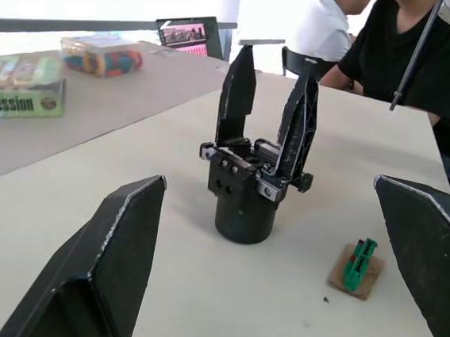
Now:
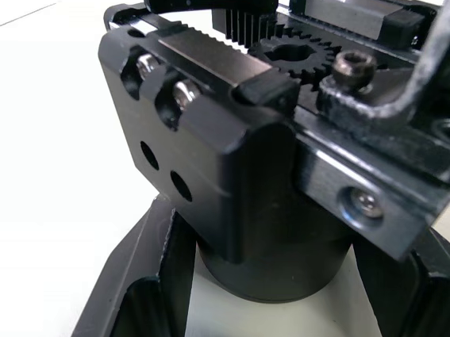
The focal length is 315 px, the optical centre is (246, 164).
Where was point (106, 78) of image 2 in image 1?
[209, 167]
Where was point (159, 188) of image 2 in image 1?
[219, 197]
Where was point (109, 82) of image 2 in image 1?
[210, 168]
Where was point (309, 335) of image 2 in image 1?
[257, 263]
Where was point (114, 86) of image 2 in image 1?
[211, 169]
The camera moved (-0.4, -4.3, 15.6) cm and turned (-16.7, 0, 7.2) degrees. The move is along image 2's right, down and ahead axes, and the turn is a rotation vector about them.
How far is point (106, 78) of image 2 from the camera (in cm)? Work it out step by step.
In image 1: (209, 167)
Lens distortion: small
Corrected for the turn = (209, 167) rotated by (16.7, 0, -7.2) degrees = (202, 78)
Parallax in x = 202 − 106 = 96 px
Pixels from centre = 202 − 246 = -44 px
Depth = (focal length × move right − pixels from centre × move ahead) ÷ parallax = (315 × (-0.4) − (-44) × 15.6) ÷ 96 = (-126 − (-686.4)) ÷ 96 = 560.4 ÷ 96 = 5.8 cm
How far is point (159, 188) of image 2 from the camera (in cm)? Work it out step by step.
In image 1: (219, 197)
Lens distortion: small
Corrected for the turn = (219, 197) rotated by (16.7, 0, -7.2) degrees = (217, 108)
Parallax in y = 108 − 188 = -80 px
Pixels from centre = 108 − 164 = -56 px
Depth = (focal length × move down − pixels from centre × move ahead) ÷ parallax = (315 × (-4.3) − (-56) × 15.6) ÷ (-80) = (-1354.5 − (-873.6)) ÷ (-80) = -480.9 ÷ (-80) = 6.0 cm
